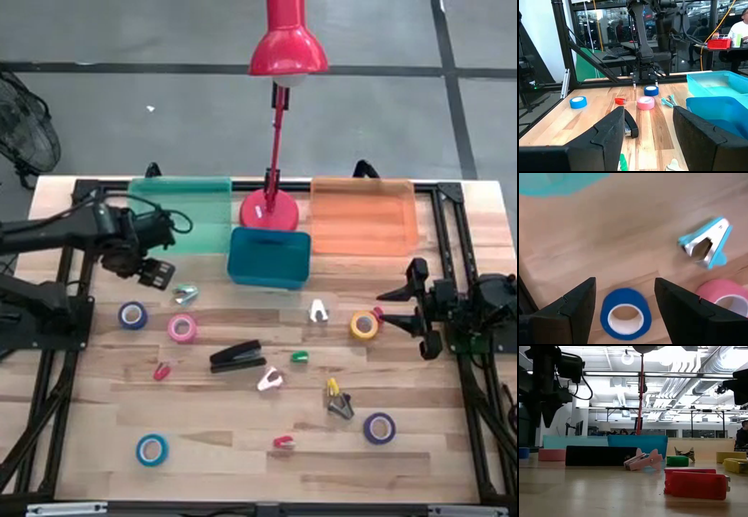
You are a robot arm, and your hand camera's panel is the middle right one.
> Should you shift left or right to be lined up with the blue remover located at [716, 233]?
right
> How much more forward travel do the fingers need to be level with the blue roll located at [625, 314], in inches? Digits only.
3.1
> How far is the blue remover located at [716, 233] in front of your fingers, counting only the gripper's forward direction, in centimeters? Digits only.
6.8
